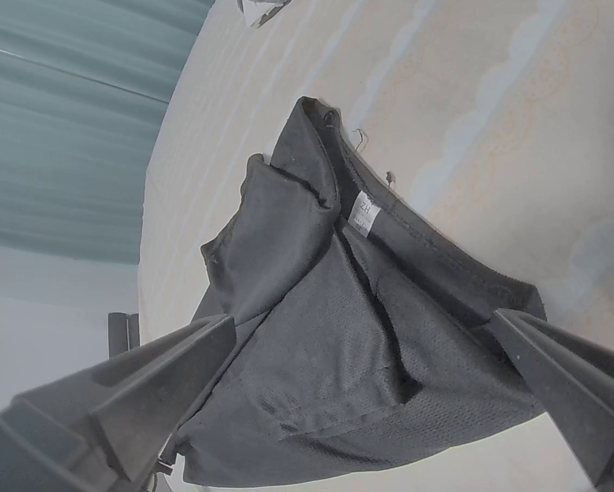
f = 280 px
distance from point (423, 336) to point (118, 280)? (Unit: meters) Leave out the unit.
Answer:
2.895
Tell me how far it is between point (437, 298) and point (341, 405). (Unit: meters) Leave out the unit.
Answer:
0.084
nearer the camera? point (118, 280) or point (437, 298)
Answer:
point (437, 298)
From the camera's point of view, which is nearer: point (246, 411) or point (341, 405)?
Answer:
point (341, 405)
Which of point (114, 237) and point (313, 166) is the camera farther from?
Answer:
point (114, 237)
How far is point (313, 166) away from point (114, 237)? (Unit: meters) Leave out the unit.
Answer:
2.656
At what distance from the camera does point (423, 336) appear? (Unit: meters) Leave out the unit.
Answer:
0.120
